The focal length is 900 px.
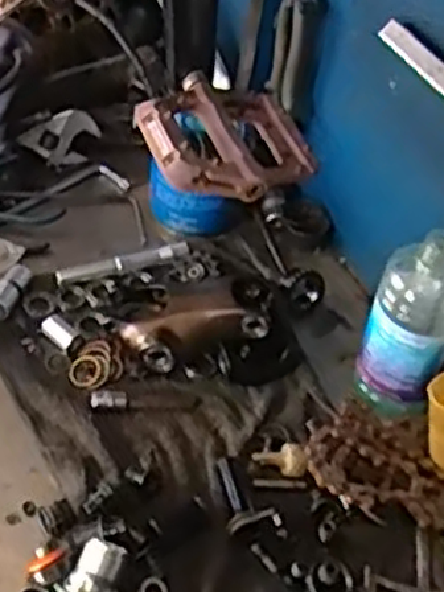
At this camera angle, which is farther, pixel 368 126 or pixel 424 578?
pixel 368 126

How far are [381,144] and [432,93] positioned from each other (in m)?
0.10

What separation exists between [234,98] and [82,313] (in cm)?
28.7

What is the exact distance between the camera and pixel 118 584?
2.047 feet

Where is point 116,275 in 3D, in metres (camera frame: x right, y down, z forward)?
(-0.098, -0.019, 0.838)

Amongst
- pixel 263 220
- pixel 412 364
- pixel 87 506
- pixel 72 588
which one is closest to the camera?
pixel 72 588

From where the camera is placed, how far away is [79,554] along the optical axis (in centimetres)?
61.6

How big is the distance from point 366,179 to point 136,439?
0.32m

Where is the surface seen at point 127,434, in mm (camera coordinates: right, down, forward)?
(-76, 110, 733)

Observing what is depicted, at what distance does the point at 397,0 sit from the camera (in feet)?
2.34

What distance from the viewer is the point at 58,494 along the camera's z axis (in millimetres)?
687

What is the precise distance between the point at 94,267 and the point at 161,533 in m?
0.28

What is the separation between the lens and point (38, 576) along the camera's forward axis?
2.011 ft

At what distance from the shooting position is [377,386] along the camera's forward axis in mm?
769

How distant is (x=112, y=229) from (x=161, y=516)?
33.8 centimetres

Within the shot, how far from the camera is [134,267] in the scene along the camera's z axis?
0.85 meters

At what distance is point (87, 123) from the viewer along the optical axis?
0.94 meters

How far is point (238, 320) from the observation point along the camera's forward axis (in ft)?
2.52

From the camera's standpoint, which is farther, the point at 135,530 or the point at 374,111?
the point at 374,111

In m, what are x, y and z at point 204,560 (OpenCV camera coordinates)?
(-0.013, 0.185, 0.657)

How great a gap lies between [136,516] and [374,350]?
229 millimetres

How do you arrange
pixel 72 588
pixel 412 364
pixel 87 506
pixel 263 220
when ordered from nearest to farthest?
pixel 72 588 < pixel 87 506 < pixel 412 364 < pixel 263 220

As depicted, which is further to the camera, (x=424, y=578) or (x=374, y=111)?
(x=374, y=111)
